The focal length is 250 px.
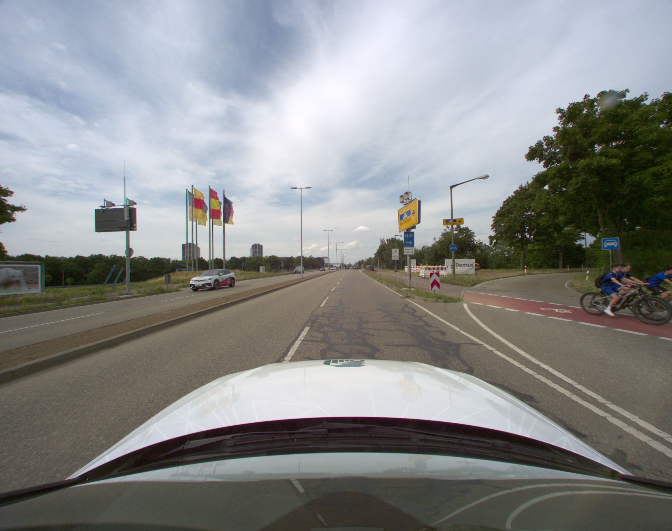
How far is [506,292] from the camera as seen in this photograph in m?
14.1

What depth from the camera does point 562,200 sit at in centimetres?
1836

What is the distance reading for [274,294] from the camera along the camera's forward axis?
43.9ft

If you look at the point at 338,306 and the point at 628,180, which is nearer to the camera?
the point at 338,306

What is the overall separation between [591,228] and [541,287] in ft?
20.3

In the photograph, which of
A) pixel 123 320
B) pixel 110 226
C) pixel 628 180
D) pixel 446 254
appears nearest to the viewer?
pixel 123 320

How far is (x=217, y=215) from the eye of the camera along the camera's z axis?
180 feet

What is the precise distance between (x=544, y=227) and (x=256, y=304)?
42.5 meters

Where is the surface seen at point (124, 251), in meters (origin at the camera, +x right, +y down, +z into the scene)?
(-14.25, -0.85, 16.55)

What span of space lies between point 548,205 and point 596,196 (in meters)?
3.38

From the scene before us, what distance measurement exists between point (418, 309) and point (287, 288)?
10.2m

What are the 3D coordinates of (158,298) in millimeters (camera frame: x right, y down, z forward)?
(-10498, 1960, 14474)

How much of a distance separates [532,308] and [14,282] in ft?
235

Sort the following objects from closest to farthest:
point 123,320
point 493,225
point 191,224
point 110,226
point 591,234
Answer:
point 123,320
point 110,226
point 591,234
point 493,225
point 191,224

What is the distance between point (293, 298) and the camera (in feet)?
38.9

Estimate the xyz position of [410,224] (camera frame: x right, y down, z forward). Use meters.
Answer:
(3.91, -2.19, 14.16)

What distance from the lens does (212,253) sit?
203ft

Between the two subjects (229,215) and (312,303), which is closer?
(312,303)

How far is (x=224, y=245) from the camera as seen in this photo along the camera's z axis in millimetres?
57846

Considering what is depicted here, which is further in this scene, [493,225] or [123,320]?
[493,225]

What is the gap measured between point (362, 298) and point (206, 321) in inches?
255

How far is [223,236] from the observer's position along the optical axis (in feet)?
190

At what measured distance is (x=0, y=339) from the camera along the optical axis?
19.9ft
